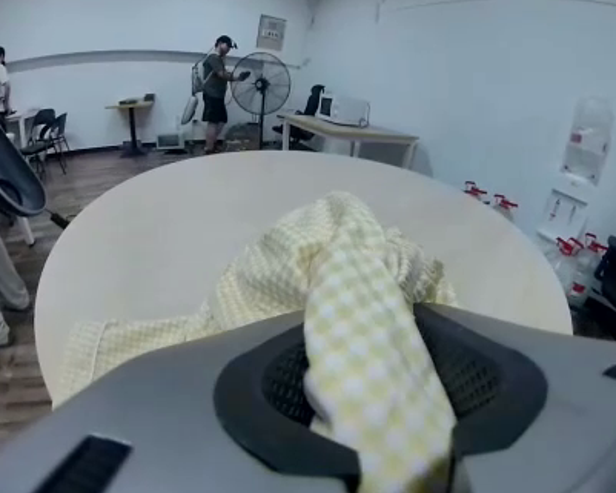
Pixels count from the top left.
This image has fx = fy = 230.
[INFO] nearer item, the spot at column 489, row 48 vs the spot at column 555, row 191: the spot at column 555, row 191
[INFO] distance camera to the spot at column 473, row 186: 6 feet
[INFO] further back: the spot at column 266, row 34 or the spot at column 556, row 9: the spot at column 266, row 34
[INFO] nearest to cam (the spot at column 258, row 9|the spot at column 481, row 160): the spot at column 481, row 160
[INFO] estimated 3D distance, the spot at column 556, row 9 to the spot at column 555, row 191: 5 feet
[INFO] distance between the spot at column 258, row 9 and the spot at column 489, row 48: 15 feet
